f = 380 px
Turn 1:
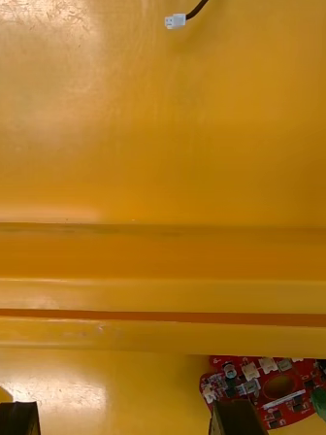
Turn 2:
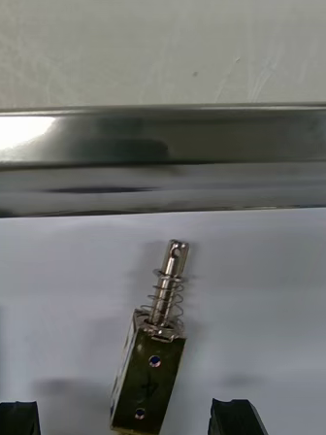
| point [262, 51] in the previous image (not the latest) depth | 8 inches |
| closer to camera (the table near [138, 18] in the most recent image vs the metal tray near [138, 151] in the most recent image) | The metal tray |
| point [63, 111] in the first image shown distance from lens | 8 inches |
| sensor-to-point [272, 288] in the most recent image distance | 5 inches |
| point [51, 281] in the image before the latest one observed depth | 6 inches |
